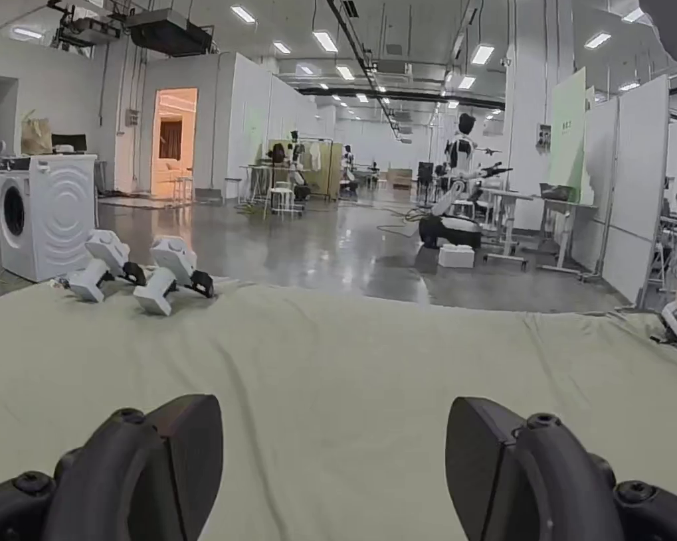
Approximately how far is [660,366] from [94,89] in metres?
8.743

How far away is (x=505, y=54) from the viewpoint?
5.863m

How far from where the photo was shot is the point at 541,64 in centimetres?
492.5

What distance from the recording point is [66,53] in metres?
5.166

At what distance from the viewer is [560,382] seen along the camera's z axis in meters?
0.627

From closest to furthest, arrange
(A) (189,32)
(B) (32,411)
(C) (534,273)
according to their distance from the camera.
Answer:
(B) (32,411)
(C) (534,273)
(A) (189,32)

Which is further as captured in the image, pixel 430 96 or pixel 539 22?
pixel 430 96

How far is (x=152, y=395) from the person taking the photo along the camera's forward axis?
0.521 m

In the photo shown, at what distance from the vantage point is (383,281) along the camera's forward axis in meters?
3.028

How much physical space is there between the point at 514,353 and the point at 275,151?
20.025ft

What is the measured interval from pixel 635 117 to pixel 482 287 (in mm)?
1992

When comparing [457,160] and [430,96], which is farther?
[430,96]

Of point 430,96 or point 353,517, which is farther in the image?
point 430,96

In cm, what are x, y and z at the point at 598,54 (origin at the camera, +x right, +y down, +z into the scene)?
(479.3, -383.1, 502.6)

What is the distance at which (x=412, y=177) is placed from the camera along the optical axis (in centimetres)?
687.0

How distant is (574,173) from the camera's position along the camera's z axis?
10.753 feet

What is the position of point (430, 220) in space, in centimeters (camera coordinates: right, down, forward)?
(103.2, -55.2, 413.4)

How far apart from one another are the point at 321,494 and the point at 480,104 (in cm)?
758.7

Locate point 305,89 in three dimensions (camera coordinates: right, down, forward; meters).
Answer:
(-0.689, -3.720, 7.170)

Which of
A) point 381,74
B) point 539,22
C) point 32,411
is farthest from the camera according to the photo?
point 381,74

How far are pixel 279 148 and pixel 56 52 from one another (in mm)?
4876

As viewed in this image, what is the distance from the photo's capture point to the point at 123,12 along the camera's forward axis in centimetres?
530.4

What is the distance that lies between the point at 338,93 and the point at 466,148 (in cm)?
412.4
